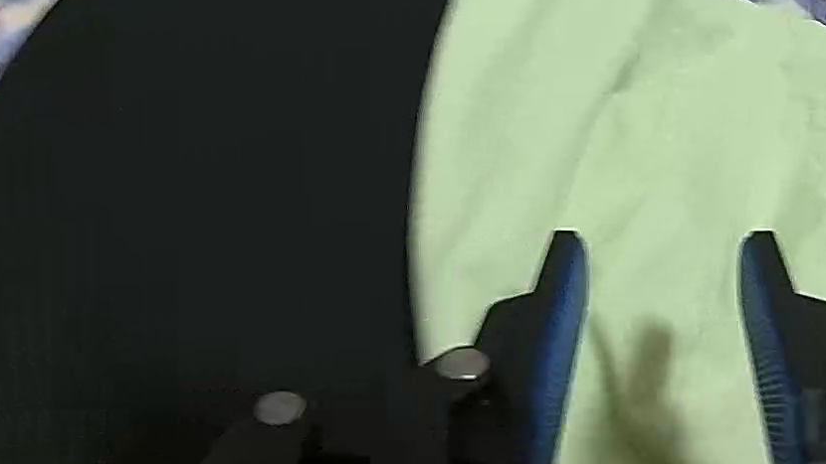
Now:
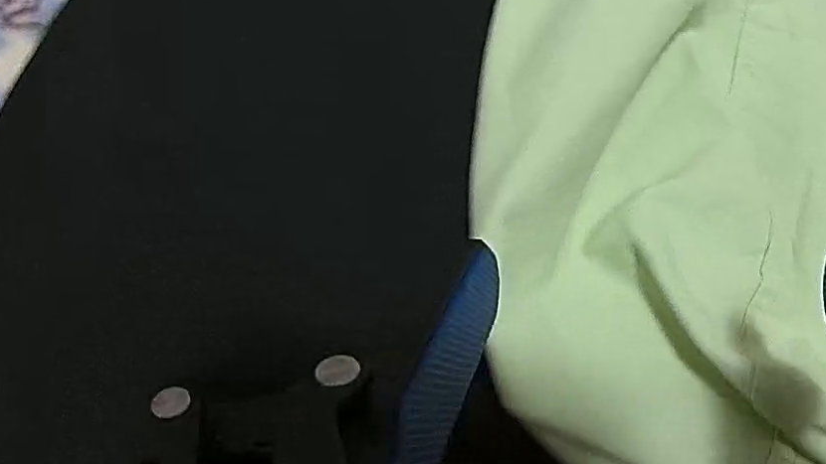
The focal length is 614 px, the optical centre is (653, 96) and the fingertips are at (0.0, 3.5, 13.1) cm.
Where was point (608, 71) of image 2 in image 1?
[536, 139]
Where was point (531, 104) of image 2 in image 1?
[472, 165]
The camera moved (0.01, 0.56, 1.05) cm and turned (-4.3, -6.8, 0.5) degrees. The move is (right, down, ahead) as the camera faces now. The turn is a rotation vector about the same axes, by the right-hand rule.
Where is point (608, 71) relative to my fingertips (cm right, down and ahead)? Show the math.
Same point in image 1: (536, 139)
Lens distortion: too large to triangulate
Depth ≈ 17.7 cm
Right of the camera = (x - centre x) * depth / focal length = (608 - 653) * 17.7 / 614 = -1.3 cm
Down from the camera = (y - centre y) * depth / focal length = (71 - 96) * 17.7 / 614 = -0.7 cm
From the fingertips = (right, down, depth) - fingertips = (-1.3, -0.7, 17.7) - (0.0, 3.5, 13.1) = (-1.3, -4.2, 4.6) cm
Would the fingertips close on that exact spot? no
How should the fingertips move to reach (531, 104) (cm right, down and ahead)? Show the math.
Same point in image 1: (472, 165)
Lens distortion: too large to triangulate
Depth ≈ 16.4 cm
Right of the camera = (x - centre x) * depth / focal length = (531 - 653) * 16.4 / 614 = -3.3 cm
Down from the camera = (y - centre y) * depth / focal length = (104 - 96) * 16.4 / 614 = 0.2 cm
From the fingertips = (right, down, depth) - fingertips = (-3.3, 0.2, 16.4) - (0.0, 3.5, 13.1) = (-3.3, -3.3, 3.3) cm
Would the fingertips close on that exact spot? no
